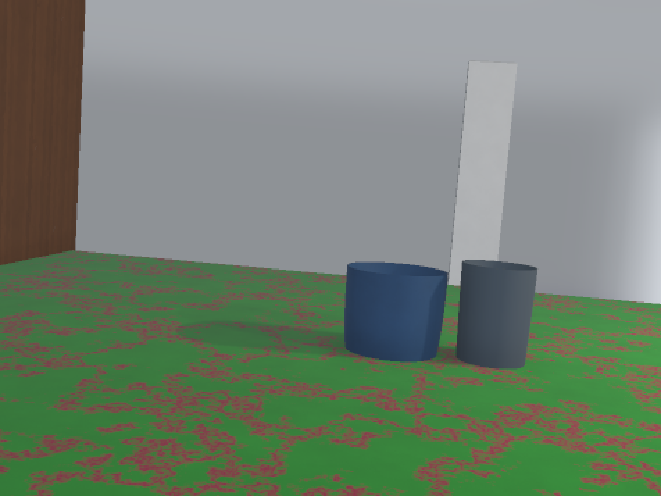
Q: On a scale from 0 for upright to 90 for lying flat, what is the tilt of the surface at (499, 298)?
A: ~2 degrees
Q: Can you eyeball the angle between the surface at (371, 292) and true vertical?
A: ~1 degree
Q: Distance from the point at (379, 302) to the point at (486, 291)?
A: ~105 mm
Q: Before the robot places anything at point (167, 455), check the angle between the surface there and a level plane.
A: ~0 degrees
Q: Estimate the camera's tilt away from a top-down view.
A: ~84 degrees
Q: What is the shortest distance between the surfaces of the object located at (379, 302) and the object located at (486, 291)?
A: ~13 mm
